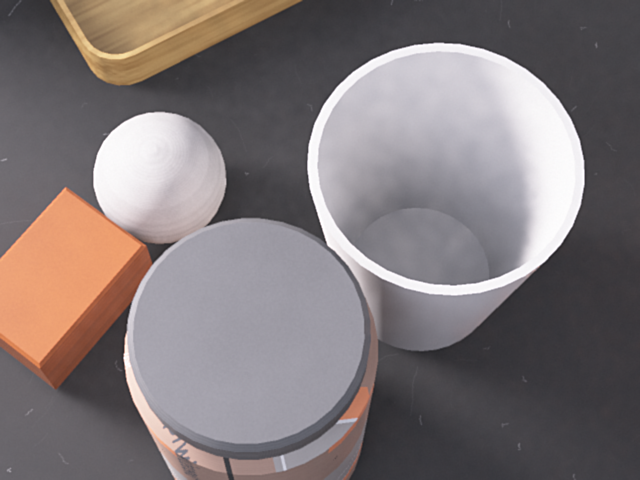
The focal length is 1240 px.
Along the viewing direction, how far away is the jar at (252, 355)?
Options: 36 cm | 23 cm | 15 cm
36 cm
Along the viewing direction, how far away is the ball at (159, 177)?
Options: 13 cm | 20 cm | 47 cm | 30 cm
47 cm
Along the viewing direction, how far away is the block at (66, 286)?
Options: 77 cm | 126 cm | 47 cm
47 cm
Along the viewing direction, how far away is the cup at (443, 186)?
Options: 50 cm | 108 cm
50 cm
